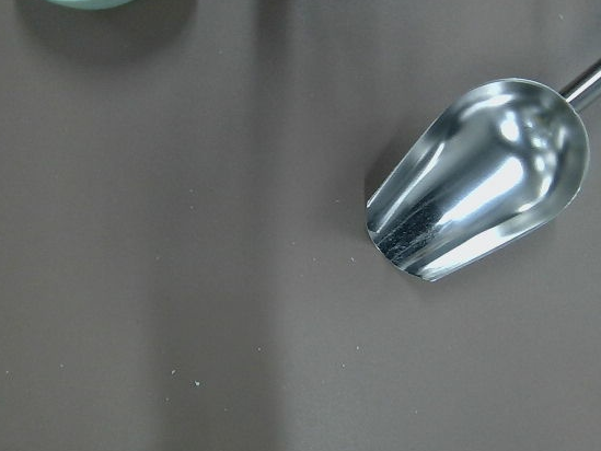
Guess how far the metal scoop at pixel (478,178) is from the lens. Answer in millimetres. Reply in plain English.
The distance from the camera to the metal scoop at pixel (478,178) comes out to 329 mm.
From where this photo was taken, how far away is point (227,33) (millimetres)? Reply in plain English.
Point (227,33) is at a depth of 362 mm.
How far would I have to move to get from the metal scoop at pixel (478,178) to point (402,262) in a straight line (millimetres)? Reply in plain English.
Going straight from the metal scoop at pixel (478,178) to point (402,262) covers 75 mm.
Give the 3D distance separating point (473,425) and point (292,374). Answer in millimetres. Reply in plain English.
The direct distance between point (473,425) and point (292,374) works out to 130 mm.
